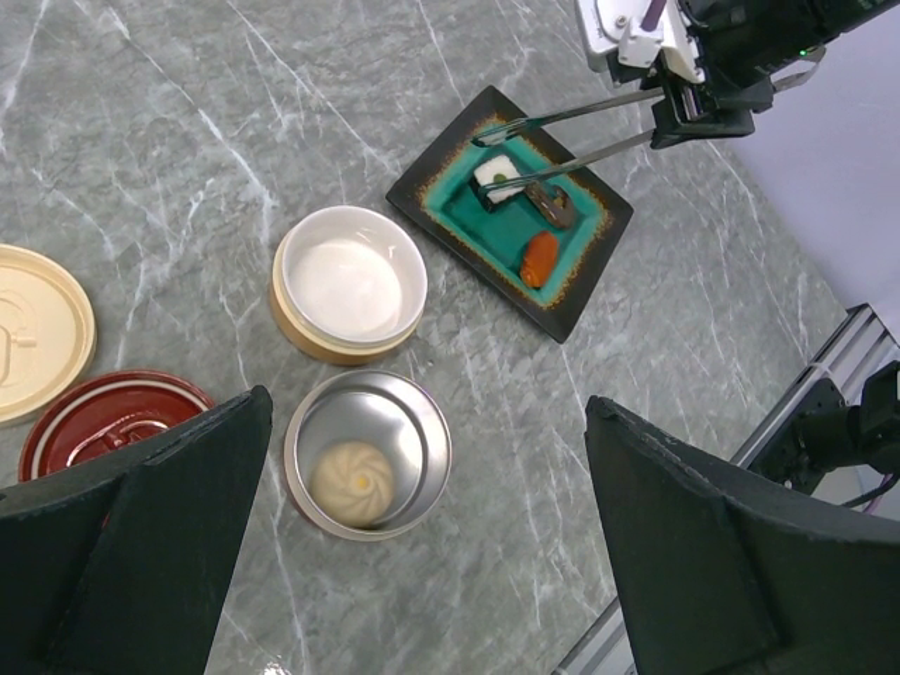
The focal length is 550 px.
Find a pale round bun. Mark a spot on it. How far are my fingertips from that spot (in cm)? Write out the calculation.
Where the fingertips would meet: pixel (426, 406), depth ≈ 14.9 cm
Pale round bun: pixel (352, 485), depth ≈ 36.4 cm
Forward = object depth − fingertip depth = 36.4 − 14.9 = 21.5 cm
Right of the fingertips ≈ -5.7 cm
Down from the fingertips ≈ 7.8 cm
Distance = √(forward² + right² + down²) = √(21.5² + (-5.7)² + 7.8²) = 23.6 cm
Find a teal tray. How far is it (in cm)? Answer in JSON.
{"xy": [432, 193], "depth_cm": 50.4}
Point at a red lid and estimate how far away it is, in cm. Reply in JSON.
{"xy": [114, 411], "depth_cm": 35.3}
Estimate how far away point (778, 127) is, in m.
0.755
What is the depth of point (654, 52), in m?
0.300
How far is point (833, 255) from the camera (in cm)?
78.1
